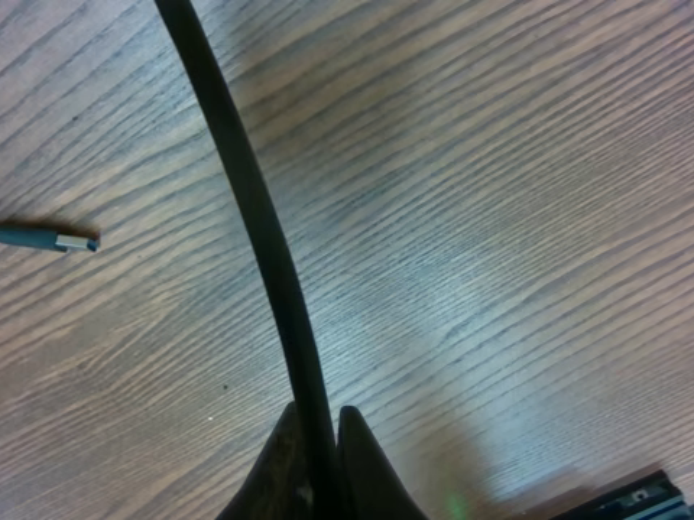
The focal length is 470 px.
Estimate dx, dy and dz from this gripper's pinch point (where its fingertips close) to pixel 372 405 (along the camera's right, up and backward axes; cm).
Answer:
(1.7, -5.0, -17.9)

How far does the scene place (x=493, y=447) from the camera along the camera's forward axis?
304 mm

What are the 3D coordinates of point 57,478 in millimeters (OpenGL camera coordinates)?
(-171, -129, -270)

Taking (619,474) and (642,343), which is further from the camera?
(619,474)

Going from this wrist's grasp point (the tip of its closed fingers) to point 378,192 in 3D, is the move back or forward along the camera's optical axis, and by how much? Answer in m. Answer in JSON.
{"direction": "forward", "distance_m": 0.120}

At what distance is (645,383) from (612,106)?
0.593 ft

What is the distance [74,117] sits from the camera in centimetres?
18.3

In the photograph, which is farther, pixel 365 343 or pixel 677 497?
pixel 677 497

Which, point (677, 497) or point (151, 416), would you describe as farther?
point (677, 497)

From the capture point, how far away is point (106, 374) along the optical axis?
0.241 meters

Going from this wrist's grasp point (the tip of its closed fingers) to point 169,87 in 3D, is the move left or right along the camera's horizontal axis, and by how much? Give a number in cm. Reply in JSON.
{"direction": "left", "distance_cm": 6.8}

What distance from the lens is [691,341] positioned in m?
0.282

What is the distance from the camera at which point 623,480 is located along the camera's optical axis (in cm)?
33.7

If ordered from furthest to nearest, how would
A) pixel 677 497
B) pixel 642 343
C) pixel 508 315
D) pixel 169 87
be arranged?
pixel 677 497 > pixel 642 343 > pixel 508 315 > pixel 169 87

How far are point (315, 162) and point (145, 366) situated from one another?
139 mm

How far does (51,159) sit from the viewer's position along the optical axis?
0.189 m

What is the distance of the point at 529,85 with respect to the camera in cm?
20.1

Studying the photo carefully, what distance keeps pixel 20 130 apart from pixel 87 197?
35 mm

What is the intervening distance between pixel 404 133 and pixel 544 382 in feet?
0.580

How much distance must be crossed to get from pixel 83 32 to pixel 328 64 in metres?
0.093

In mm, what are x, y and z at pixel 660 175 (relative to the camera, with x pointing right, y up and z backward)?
(151, 41, -229)

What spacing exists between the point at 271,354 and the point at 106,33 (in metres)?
0.163

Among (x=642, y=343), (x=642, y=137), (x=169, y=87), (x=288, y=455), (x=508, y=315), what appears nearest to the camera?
(x=288, y=455)

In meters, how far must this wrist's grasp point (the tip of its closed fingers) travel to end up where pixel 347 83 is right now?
0.144

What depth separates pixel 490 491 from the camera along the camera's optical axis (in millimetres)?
324

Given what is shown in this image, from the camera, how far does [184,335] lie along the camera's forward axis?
0.775 ft

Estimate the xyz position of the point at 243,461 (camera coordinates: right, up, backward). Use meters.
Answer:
(-0.063, -0.122, -0.282)
